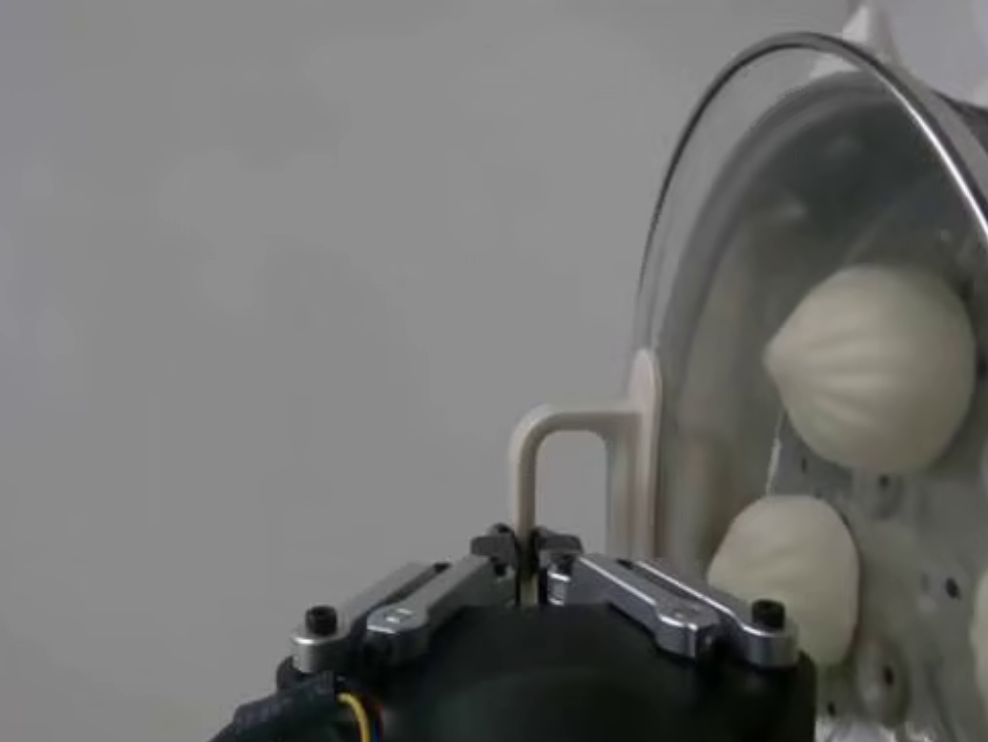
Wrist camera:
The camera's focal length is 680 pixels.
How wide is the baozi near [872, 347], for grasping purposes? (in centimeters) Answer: about 6.7 centimeters
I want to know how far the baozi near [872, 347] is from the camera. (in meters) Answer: about 0.219 meters
